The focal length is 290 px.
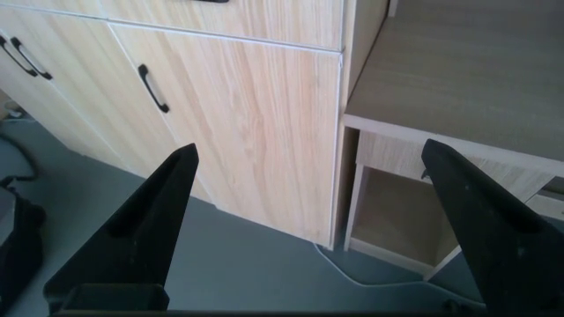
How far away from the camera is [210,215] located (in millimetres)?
1170

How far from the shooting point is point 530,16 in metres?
0.593

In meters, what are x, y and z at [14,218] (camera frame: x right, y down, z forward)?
(-0.901, 0.184, 0.972)

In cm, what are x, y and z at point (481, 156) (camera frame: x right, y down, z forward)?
(30.1, -1.2, 42.9)

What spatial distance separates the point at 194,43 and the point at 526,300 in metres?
0.518

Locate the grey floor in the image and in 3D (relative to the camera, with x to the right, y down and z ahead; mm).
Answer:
(247,273), at (-120, 387, 1020)

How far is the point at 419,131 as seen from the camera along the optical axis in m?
0.445

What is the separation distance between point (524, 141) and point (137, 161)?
1.071m

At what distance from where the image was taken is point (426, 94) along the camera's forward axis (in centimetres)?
48.8

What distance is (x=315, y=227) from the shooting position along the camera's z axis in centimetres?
87.5

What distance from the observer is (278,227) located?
984 millimetres

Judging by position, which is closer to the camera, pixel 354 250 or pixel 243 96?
pixel 243 96

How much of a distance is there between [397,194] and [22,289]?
1.354 meters

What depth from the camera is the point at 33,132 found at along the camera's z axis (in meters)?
1.508

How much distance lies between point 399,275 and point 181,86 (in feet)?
2.959

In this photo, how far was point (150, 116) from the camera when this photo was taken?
74.0 cm

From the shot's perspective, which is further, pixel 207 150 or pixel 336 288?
pixel 336 288

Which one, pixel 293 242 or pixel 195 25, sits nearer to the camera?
pixel 195 25
